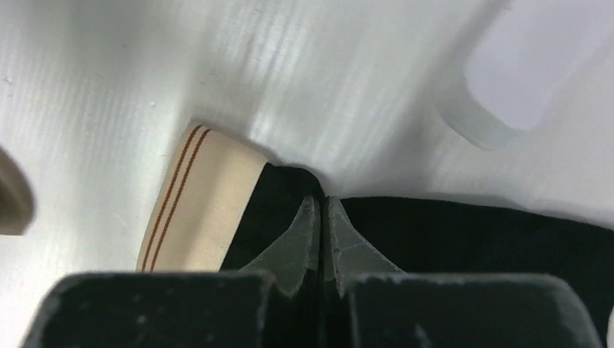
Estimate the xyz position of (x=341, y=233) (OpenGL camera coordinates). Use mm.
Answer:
(9, -16, -103)

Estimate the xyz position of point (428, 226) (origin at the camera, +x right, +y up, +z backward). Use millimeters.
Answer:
(48, -21, -148)

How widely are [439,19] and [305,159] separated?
0.07 metres

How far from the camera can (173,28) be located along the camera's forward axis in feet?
0.48

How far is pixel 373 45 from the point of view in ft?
0.44

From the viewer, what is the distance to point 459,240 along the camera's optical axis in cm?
14.7

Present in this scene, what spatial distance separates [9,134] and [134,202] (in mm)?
64

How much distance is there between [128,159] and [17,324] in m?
0.12

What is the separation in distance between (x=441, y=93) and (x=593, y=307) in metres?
0.10

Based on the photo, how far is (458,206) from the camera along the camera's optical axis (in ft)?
0.47

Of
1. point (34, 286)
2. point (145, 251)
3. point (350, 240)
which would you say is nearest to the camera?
point (350, 240)

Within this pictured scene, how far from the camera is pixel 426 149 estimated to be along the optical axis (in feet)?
0.47

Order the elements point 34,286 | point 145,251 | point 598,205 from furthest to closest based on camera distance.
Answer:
point 34,286
point 145,251
point 598,205

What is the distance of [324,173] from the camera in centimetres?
15.3

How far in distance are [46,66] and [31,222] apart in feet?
0.25

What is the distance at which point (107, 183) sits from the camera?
17.2cm

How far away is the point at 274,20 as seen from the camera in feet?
0.46

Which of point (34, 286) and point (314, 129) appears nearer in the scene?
point (314, 129)

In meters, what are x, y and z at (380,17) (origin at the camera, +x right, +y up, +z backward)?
(0.026, 0.056, -0.132)

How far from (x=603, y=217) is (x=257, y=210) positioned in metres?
0.13

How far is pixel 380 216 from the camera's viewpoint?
150 millimetres

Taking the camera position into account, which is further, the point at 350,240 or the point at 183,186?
the point at 183,186

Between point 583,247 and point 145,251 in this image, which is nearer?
point 583,247
